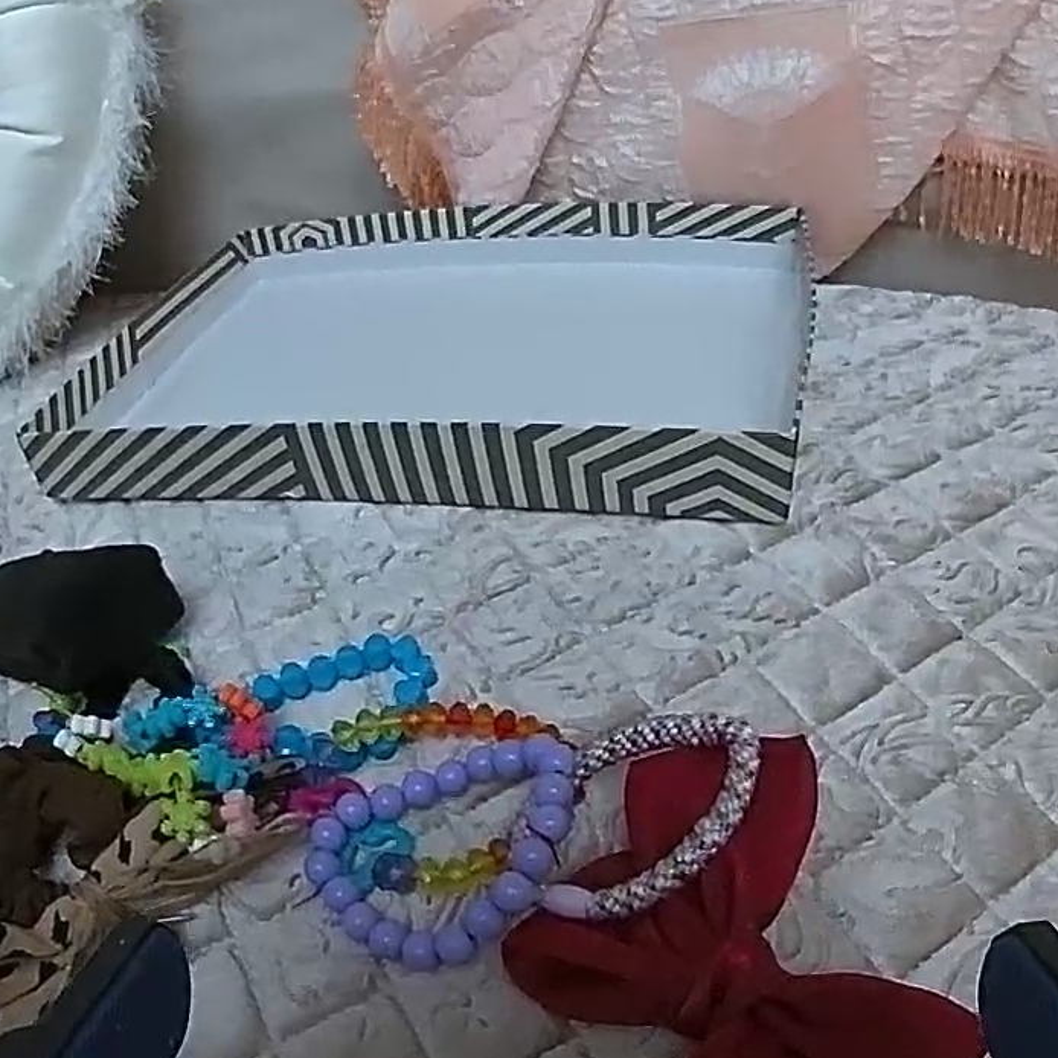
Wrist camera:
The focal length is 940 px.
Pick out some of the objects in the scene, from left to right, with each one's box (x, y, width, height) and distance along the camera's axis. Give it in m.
1. striped box lid: [20, 201, 785, 322]; 0.309 m
2. blue bead bracelet: [244, 631, 195, 142]; 0.273 m
3. purple bead bracelet: [305, 733, 274, 240]; 0.204 m

